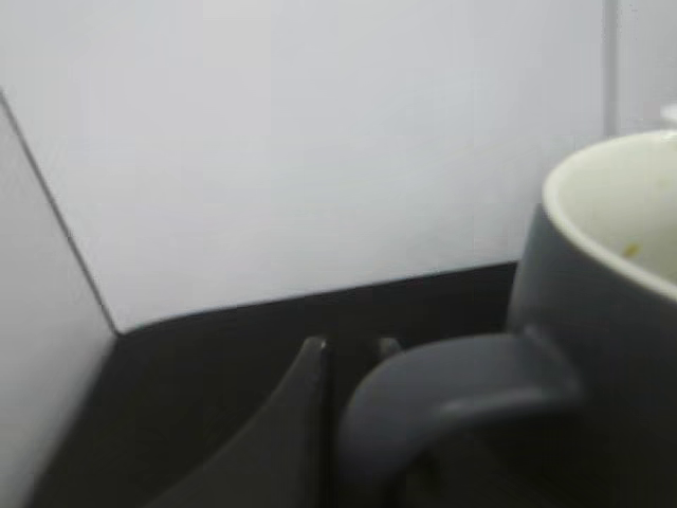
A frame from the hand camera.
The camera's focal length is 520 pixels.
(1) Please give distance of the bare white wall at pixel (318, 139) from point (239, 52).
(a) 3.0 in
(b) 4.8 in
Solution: a
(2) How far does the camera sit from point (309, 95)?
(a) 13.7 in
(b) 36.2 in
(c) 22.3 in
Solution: a
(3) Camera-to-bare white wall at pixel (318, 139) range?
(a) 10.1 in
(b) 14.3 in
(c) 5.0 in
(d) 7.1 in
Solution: b
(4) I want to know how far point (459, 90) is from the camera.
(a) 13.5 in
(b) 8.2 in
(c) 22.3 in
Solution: a
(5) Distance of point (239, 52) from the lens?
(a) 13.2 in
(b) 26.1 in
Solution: a
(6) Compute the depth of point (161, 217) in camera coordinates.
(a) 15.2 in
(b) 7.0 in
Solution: a
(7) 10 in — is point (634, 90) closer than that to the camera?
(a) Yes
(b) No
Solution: b
